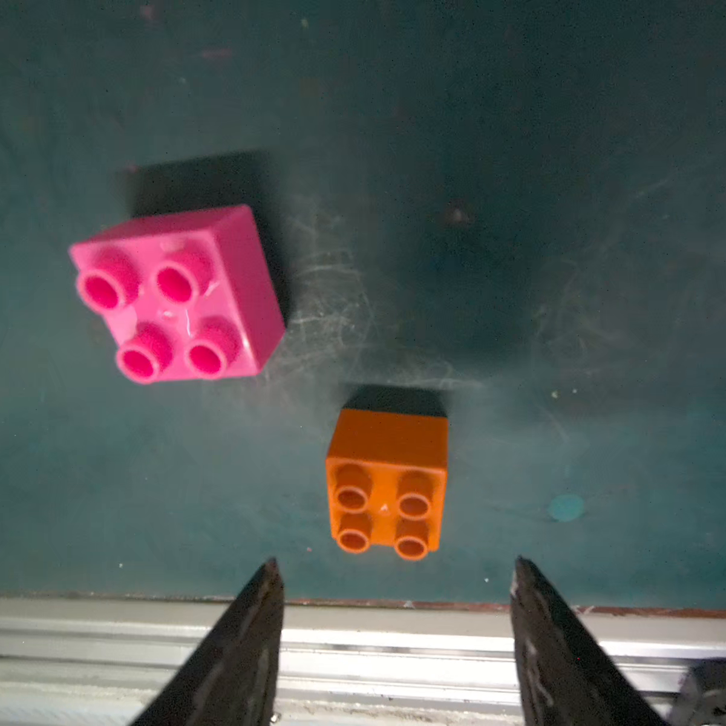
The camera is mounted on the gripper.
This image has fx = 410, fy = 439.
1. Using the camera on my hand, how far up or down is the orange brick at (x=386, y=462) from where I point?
Up 1.8 centimetres.
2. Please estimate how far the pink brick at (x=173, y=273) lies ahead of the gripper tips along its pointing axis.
Around 1.9 centimetres.
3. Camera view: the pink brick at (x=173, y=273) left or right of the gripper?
Left.
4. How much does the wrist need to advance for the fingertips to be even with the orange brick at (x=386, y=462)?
Around 2.0 centimetres.
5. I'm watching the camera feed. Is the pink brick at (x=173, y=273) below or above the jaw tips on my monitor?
Above.
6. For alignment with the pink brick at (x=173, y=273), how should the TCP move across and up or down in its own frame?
Left 4.4 centimetres and up 6.5 centimetres.
